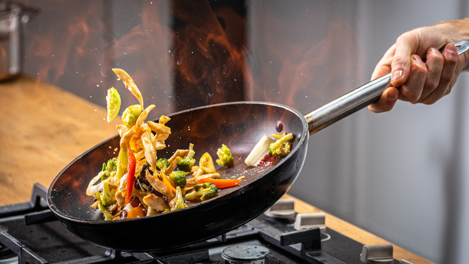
Prompt: Of the carrot slice at [220, 182] and the surface at [45, 225], which one is farther from the camera?
Response: The surface at [45, 225].

Prompt: How far does the camera sit from the surface at [437, 82]? (Unit: cm)
Response: 101.7 centimeters.

Prompt: Could you estimate how far the broccoli floret at [202, 191] is from the camera? (Unit: cm)
Response: 78.6 centimeters.

